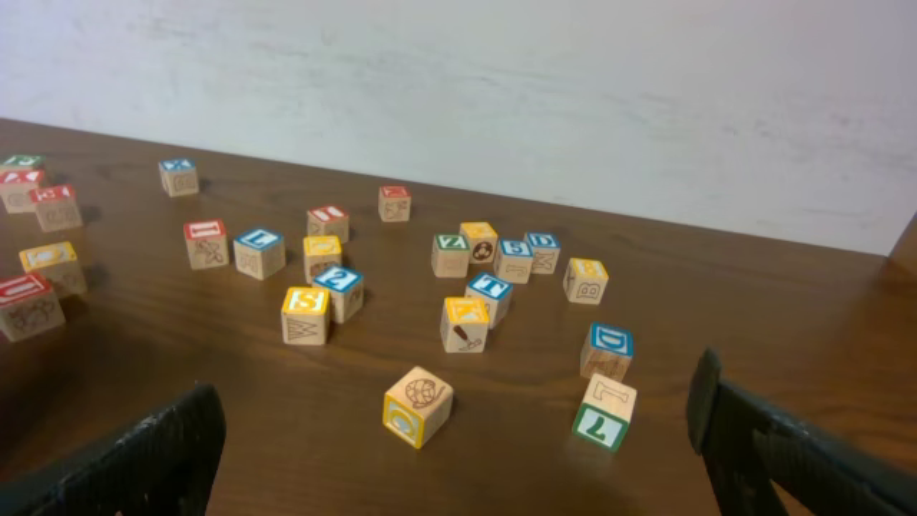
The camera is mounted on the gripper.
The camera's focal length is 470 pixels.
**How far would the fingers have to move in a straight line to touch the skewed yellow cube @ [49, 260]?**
14.9 in.

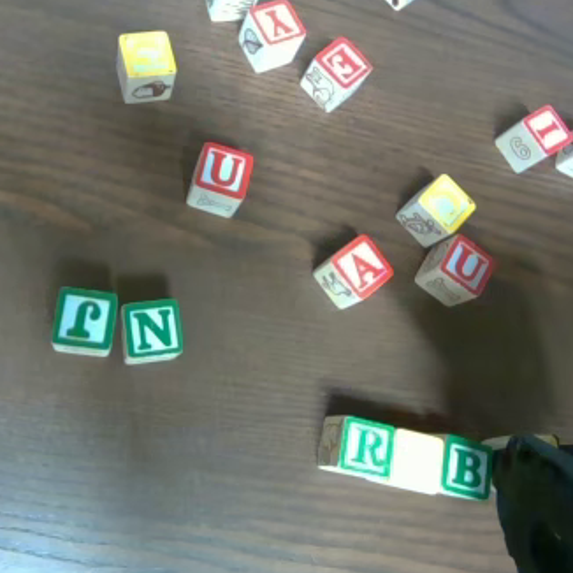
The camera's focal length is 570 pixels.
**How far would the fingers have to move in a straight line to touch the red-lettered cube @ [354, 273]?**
9.9 in.

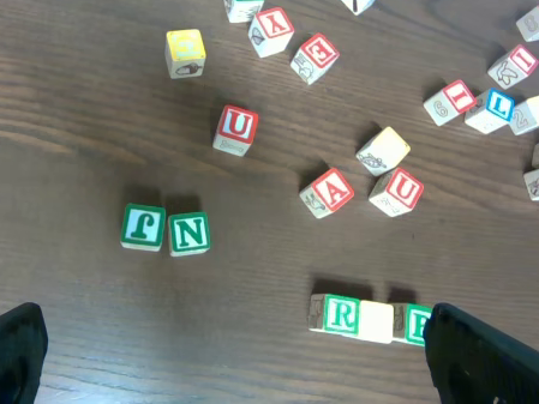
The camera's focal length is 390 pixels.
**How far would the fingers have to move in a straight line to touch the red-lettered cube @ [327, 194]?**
9.9 in.

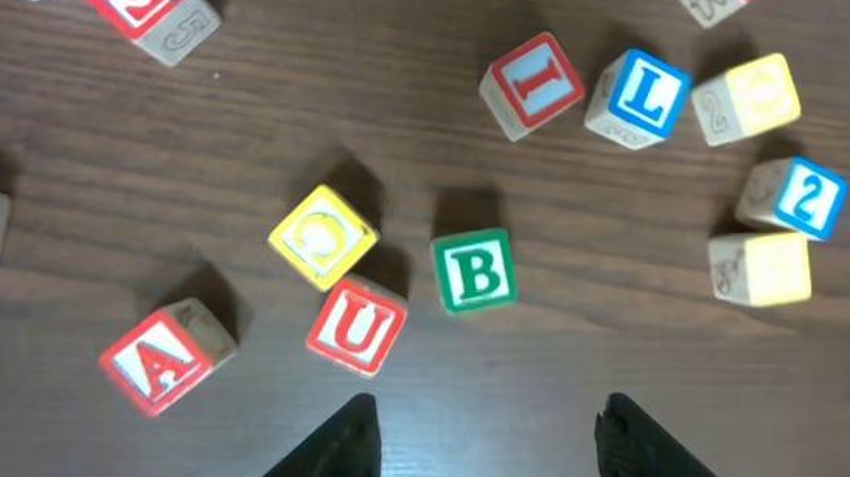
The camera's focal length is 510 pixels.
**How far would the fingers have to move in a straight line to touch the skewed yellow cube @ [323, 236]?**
4.7 in.

